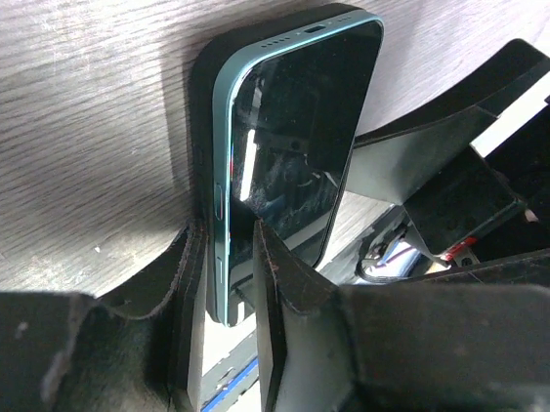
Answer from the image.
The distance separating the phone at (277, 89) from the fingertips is 6.0 cm.
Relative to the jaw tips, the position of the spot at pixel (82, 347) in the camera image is lower.
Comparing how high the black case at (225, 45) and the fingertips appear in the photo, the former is higher.
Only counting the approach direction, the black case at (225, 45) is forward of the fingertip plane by 1.6 cm.
